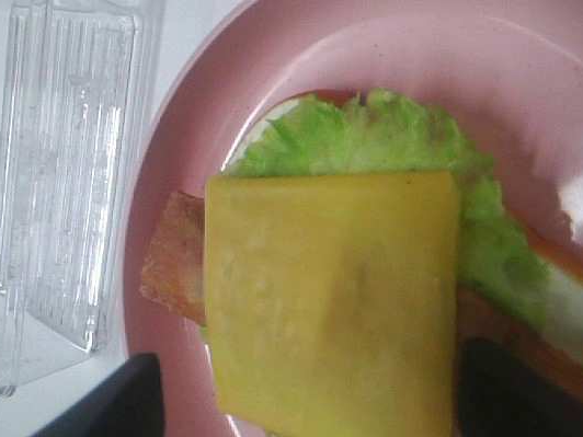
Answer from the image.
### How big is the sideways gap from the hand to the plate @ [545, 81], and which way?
6.3 centimeters to the right

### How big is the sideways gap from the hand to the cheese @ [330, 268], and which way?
0.9 centimeters to the right

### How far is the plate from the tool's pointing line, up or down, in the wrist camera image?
6.0 centimeters up

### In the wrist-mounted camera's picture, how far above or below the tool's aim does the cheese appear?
1.3 centimeters up

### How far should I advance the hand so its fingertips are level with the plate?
4.3 centimeters

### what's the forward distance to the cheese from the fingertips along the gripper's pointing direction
3.3 centimeters

